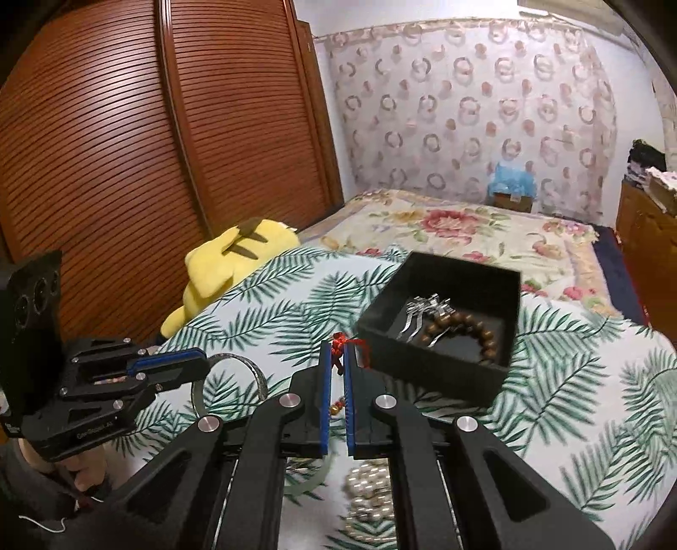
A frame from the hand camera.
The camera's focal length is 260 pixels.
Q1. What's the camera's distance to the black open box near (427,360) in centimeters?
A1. 18.0 cm

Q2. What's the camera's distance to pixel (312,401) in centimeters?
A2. 8.0 cm

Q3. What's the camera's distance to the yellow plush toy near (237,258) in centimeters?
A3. 67.3 cm

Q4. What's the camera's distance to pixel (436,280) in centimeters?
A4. 27.7 cm

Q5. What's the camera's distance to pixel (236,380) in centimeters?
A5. 25.2 cm

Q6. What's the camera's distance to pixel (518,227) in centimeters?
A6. 94.9 cm

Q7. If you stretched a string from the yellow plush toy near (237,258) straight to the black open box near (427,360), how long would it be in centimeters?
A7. 61.2 cm

